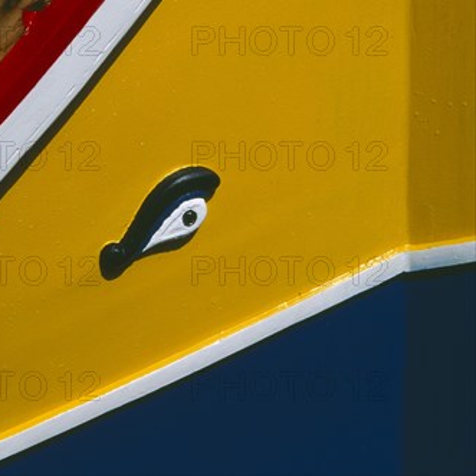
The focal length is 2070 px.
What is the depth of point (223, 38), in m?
2.744
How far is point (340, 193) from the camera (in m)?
2.873
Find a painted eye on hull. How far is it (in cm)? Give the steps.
Position in the image: (163, 219)
Endpoints: (102, 275), (214, 173)
Size in the image = √((214 - 102)² + (275 - 173)²) = 151 px
True size ≈ 20.5 cm
Distance from the camera = focal length · true size / size in the image = 2070 · 20.5 / 151 = 281.0 cm
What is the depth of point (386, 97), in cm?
283.2
